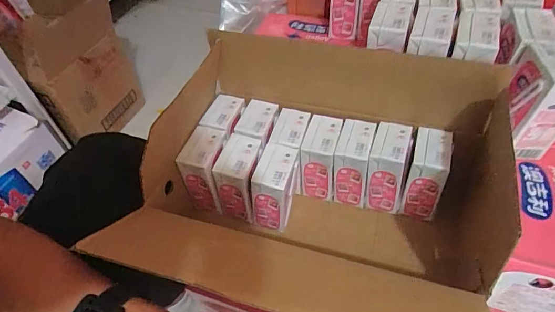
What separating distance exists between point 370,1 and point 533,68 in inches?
9.84

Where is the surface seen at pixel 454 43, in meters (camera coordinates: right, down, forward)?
(0.186, -0.118, 0.395)

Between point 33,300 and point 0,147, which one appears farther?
point 0,147

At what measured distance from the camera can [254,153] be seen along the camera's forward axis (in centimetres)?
46.6

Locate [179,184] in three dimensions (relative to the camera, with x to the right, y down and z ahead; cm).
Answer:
(-12.6, 3.7, 48.3)

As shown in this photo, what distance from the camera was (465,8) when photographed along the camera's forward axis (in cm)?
42.7

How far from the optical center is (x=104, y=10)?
1031 millimetres

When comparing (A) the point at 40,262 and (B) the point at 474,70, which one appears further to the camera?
(B) the point at 474,70

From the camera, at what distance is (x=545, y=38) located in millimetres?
386

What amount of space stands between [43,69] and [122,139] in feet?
2.019

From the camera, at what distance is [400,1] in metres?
0.458

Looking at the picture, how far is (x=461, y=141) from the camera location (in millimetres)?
458

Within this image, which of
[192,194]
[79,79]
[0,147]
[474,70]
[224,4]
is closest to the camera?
[474,70]

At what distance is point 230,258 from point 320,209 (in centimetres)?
23.5

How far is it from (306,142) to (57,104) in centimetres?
77.0

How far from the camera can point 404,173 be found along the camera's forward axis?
1.487 ft

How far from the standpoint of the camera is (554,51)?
1.205 feet

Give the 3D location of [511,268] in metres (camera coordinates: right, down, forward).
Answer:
(0.222, 0.107, 0.357)

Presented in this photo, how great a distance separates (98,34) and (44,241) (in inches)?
36.83

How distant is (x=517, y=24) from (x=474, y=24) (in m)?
0.052

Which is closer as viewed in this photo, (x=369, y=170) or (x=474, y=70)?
(x=474, y=70)

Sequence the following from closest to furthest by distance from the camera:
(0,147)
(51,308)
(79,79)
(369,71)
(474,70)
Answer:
1. (51,308)
2. (474,70)
3. (369,71)
4. (0,147)
5. (79,79)

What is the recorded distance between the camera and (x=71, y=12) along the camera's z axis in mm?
1075
